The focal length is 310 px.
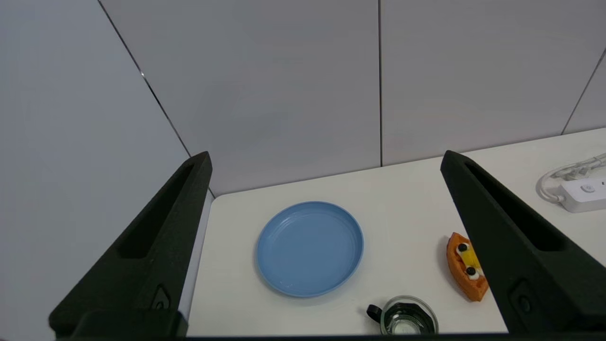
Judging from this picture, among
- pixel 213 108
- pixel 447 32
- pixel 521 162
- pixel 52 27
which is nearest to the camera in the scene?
pixel 52 27

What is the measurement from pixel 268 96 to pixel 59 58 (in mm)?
305

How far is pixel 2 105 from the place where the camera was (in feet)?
0.949

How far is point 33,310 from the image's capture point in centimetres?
29.5

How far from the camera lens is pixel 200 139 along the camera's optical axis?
0.623m

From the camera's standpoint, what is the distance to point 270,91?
0.560m

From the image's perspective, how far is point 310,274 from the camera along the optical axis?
0.540 m

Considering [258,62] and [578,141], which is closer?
[258,62]

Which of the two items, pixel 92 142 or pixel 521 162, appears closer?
pixel 92 142

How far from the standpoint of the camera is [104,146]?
1.349 ft

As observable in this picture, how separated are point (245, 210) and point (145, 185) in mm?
238

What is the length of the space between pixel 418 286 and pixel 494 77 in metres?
0.409

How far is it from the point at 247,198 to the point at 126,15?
1.345ft

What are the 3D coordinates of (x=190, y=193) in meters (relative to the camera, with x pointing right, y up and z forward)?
(-0.037, -0.006, 0.095)

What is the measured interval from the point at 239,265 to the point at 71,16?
45.7 cm

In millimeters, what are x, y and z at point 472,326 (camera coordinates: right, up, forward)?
(239, -220, 440)

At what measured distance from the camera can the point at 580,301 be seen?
0.203ft

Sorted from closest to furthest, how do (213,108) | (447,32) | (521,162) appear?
(447,32), (213,108), (521,162)

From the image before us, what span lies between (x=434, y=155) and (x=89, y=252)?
0.660 m

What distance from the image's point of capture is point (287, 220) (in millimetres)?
626

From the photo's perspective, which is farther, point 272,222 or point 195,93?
point 272,222

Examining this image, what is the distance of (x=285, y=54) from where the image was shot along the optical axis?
51.3cm

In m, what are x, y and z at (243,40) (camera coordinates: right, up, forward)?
(-0.104, 0.218, 0.492)
